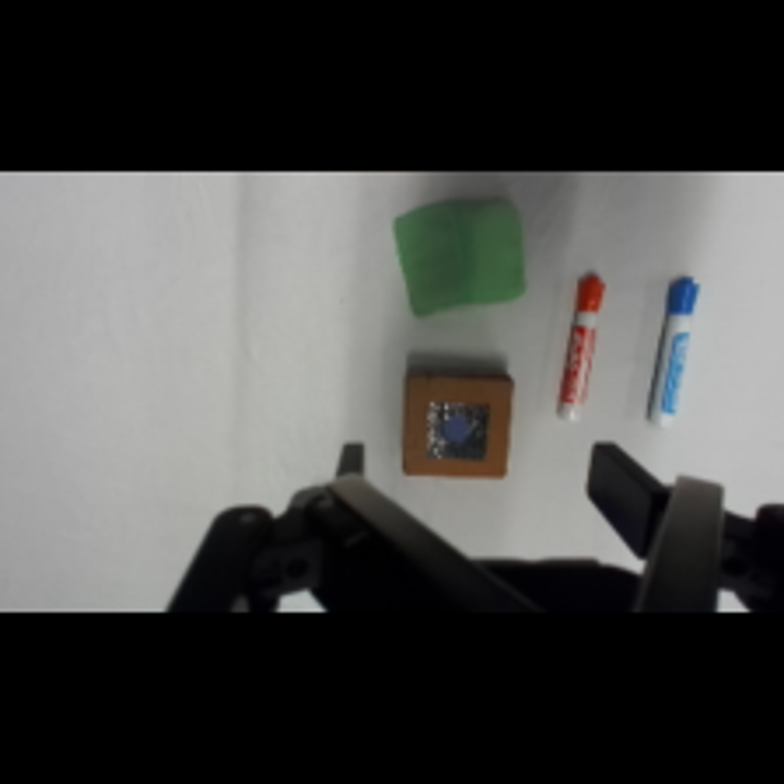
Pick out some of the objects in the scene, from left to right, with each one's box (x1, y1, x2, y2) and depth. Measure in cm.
green cloth: [396, 200, 525, 315]; 33.1 cm
brown square box: [402, 374, 514, 480]; 36.0 cm
red marker: [560, 276, 606, 420]; 36.2 cm
blue marker: [648, 276, 700, 427]; 37.6 cm

